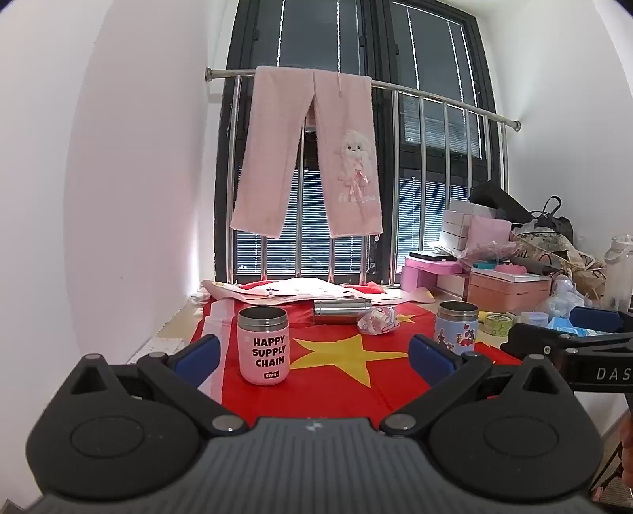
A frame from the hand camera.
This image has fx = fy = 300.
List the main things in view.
Pink trousers, metal railing, window, red cloth with yellow stars, cans, boxes, bags, robot gripper
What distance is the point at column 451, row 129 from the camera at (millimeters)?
1211
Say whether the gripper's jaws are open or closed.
The gripper's jaws are open.
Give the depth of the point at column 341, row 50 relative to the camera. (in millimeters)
1155
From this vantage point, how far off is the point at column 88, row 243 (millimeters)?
331
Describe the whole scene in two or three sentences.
A dark robot gripper with blue pads faces a ledge by a tall, dark-framed window with a metal railing. Pink trousers hang over the railing, and a red cloth with yellow stars lies below with a few containers on it. Boxes, bags and other clutter are piled on the right.
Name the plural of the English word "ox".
Oxen
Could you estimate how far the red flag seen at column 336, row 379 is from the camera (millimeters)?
455
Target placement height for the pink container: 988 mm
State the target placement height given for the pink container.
988 mm
